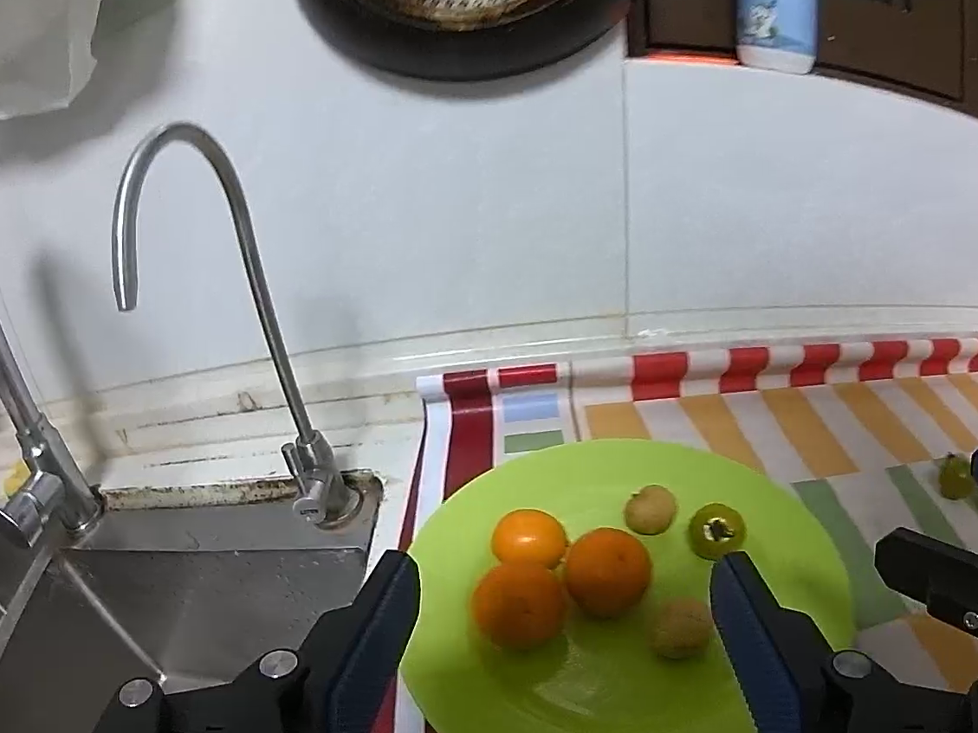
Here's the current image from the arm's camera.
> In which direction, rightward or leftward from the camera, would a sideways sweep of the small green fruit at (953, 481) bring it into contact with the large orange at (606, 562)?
Leftward.
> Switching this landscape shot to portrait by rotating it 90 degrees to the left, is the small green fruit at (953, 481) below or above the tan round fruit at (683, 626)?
Above.
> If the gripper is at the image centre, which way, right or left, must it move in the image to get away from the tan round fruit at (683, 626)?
Left.
